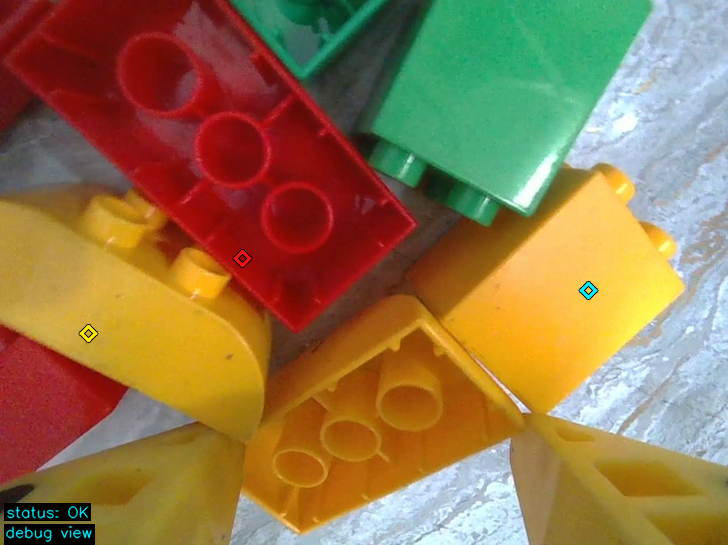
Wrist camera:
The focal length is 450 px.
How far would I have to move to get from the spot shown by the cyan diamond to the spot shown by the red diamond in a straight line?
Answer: 6.5 cm.
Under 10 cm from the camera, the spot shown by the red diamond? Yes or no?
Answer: Yes.
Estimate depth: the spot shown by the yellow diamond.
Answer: 7.2 cm.
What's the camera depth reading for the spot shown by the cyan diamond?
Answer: 8.2 cm.
